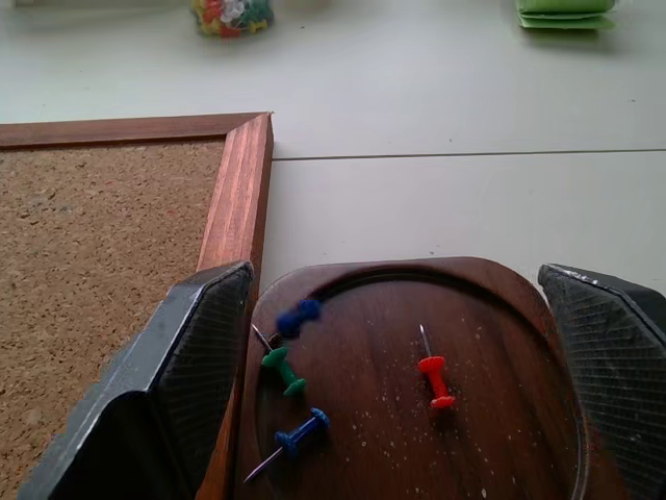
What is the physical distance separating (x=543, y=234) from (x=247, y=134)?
0.435 ft

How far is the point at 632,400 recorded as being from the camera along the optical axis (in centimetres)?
6.8

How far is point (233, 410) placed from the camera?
0.355 feet

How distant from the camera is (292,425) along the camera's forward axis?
10.9cm

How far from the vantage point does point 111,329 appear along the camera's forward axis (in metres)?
0.12

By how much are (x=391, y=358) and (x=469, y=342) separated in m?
0.03

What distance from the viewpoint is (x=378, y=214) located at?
6.74 inches

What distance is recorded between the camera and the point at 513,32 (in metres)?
0.30

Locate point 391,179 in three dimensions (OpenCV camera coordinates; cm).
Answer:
(2.9, -3.2, 18.6)

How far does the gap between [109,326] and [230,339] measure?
55mm

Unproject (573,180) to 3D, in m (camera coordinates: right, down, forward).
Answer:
(0.112, -0.031, 0.184)

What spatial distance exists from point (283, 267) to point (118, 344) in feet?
0.20

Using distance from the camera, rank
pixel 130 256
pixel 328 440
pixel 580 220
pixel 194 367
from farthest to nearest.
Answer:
pixel 580 220, pixel 130 256, pixel 328 440, pixel 194 367

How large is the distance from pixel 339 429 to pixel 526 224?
4.46 inches

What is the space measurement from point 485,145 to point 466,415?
0.460ft

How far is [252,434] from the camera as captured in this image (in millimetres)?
106

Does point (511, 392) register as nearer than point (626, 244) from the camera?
Yes

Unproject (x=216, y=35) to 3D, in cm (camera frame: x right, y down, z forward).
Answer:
(-8.2, -15.7, 29.8)

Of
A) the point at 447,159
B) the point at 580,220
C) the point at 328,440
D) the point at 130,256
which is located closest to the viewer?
the point at 328,440

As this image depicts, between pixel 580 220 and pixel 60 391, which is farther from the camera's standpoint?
pixel 580 220

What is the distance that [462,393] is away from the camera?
0.375 ft

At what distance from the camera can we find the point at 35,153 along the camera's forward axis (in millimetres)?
183
